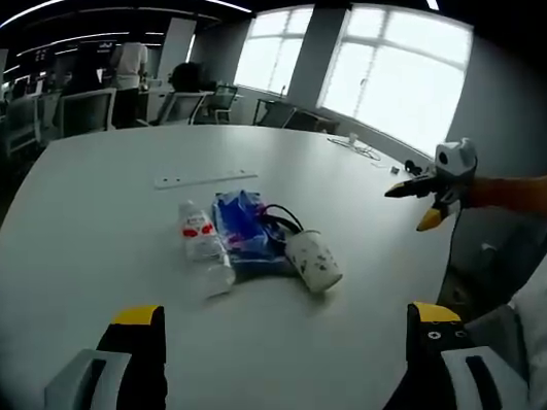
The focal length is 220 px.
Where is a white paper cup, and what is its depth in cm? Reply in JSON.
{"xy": [306, 249], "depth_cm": 31.7}
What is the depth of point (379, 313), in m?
0.311
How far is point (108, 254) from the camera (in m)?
0.252
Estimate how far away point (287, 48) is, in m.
2.941
